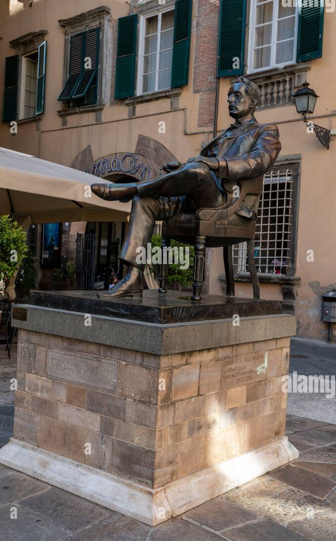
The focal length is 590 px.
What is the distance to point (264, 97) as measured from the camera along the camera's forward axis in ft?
36.9

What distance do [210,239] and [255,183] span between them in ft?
1.62

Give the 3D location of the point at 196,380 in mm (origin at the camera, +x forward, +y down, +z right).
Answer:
(3202, 602, 155)

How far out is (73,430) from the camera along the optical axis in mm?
3347

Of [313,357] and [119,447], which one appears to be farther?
[313,357]

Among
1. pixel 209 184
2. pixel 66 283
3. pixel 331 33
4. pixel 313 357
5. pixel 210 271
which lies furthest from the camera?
pixel 66 283

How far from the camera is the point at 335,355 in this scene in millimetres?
8873

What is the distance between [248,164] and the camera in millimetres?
3568

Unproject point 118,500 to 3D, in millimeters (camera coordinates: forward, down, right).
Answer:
(2996, 1183, -253)

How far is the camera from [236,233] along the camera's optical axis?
3729mm

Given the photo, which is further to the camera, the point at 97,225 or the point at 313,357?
the point at 97,225

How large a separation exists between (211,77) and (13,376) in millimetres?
8198

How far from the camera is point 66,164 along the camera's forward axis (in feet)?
50.8

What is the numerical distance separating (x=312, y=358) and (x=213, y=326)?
5.59 m

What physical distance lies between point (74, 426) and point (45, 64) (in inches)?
573

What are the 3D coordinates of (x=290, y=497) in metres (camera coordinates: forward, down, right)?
(3.31, 1.29, 0.70)

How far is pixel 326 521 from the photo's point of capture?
118 inches

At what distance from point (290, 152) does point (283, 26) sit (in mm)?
2551

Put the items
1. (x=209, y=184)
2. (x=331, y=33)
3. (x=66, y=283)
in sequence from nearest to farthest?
(x=209, y=184)
(x=331, y=33)
(x=66, y=283)

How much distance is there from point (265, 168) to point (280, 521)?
2038 millimetres

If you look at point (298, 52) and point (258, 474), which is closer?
point (258, 474)

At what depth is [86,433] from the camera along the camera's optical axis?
3281 mm

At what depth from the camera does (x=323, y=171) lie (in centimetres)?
1032
